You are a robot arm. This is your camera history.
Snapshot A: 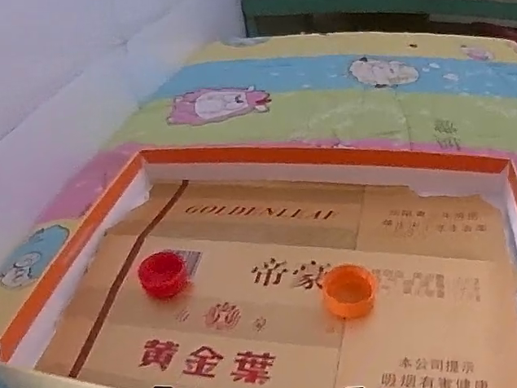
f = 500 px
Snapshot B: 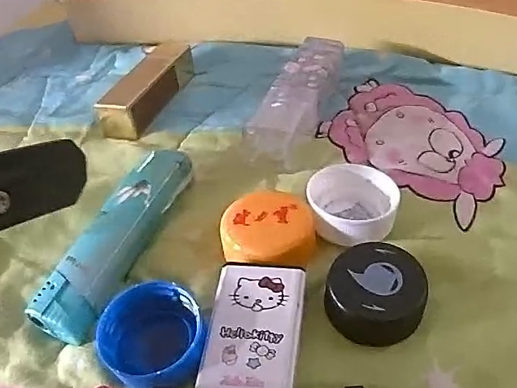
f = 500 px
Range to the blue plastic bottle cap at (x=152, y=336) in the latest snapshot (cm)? 14.0
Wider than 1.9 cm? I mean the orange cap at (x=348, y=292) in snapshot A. yes
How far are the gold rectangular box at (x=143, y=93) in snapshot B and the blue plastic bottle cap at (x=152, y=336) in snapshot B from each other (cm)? 11.9
